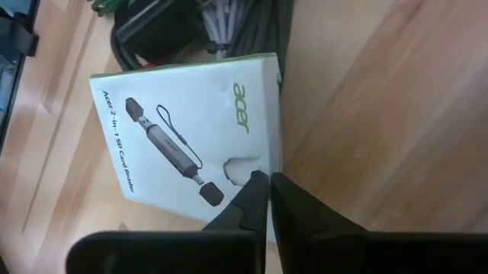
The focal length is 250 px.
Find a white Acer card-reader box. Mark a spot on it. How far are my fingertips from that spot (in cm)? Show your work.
Where the fingertips would meet: at (268, 181), depth ~ 10.9 cm
White Acer card-reader box: at (191, 137), depth ~ 12.4 cm
Ahead = object depth - fingertip depth = 12.4 - 10.9 = 1.5 cm
Right of the fingertips ~ -3.7 cm
Down from the fingertips ~ -1.9 cm
Distance = sqrt(ahead**2 + right**2 + down**2) = sqrt(1.5**2 + (-3.7)**2 + (-1.9)**2) = 4.4 cm
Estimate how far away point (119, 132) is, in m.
0.148
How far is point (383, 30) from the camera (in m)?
0.117
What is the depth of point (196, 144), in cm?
12.3
